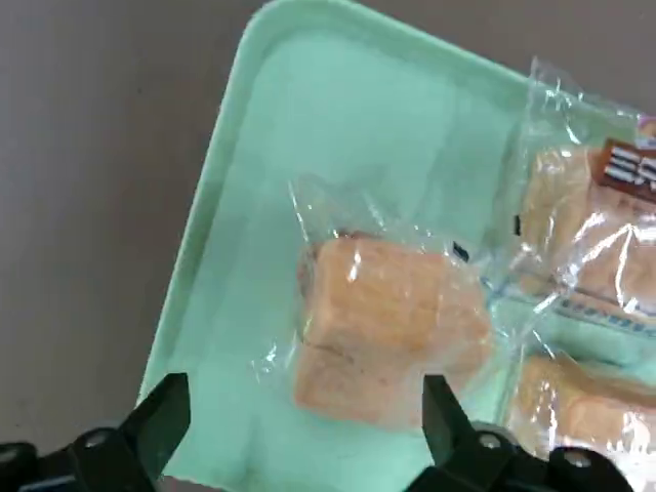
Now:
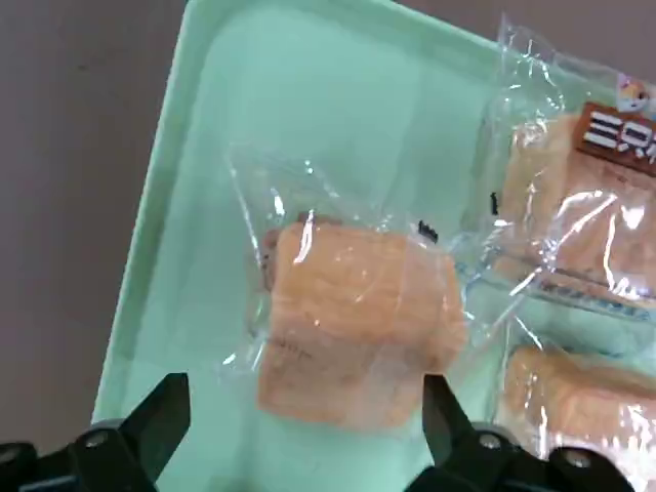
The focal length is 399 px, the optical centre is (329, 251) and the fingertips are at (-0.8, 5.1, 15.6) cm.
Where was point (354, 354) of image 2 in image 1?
[390, 359]
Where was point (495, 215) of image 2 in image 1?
[518, 236]
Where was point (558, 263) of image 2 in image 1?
[575, 283]
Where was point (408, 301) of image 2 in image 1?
[441, 314]
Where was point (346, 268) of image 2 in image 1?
[388, 282]
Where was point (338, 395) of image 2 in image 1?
[374, 396]
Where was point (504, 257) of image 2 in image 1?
[526, 275]
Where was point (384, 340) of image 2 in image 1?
[418, 348]
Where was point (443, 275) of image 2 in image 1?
[473, 291]
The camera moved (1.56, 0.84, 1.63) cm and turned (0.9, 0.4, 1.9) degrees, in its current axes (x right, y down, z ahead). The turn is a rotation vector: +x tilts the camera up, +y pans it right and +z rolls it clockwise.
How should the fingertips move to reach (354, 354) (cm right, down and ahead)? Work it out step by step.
Same point in image 1: (390, 359)
Lens distortion: small
With the camera's turn undone = (390, 359) rotated by (-0.9, -0.4, -1.9) degrees = (391, 364)
Disparity in x = 391 − 354 = 37 px
Pixels from centre = 391 − 329 = 62 px
Depth = (focal length × move right − pixels from centre × move ahead) / disparity = (399 × 1.56 − 62 × 1.63) / 37 = (622.44 − 101.06) / 37 = 521.38 / 37 = 14.1 cm
Right of the camera = (x − centre x) × depth / focal length = (354 − 329) × 14.1 / 399 = 0.9 cm
Down from the camera = (y − centre y) × depth / focal length = (354 − 251) × 14.1 / 399 = 3.6 cm
From the fingertips = (right, down, depth) − fingertips = (0.9, 3.6, 14.1) − (-0.8, 5.1, 15.6) = (1.7, -1.5, -1.5) cm
Would the fingertips close on that exact spot? maybe
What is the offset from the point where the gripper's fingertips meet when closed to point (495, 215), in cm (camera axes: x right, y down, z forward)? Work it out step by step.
Same point in image 1: (518, 236)
Lens distortion: small
With the camera's turn undone = (518, 236) rotated by (-0.9, -0.4, -1.9) degrees = (514, 236)
Disparity in y = 236 − 215 = 21 px
Pixels from centre = 236 − 251 = -15 px
Depth = (focal length × move down − pixels from centre × move ahead) / disparity = (399 × 0.84 − (-15) × 1.63) / 21 = (335.16 − (-24.45)) / 21 = 359.61 / 21 = 17.1 cm
Right of the camera = (x − centre x) × depth / focal length = (495 − 329) × 17.1 / 399 = 7.1 cm
Down from the camera = (y − centre y) × depth / focal length = (215 − 251) × 17.1 / 399 = -1.5 cm
From the fingertips = (right, down, depth) − fingertips = (7.1, -1.5, 17.1) − (-0.8, 5.1, 15.6) = (7.9, -6.6, 1.5) cm
Would the fingertips close on that exact spot? no
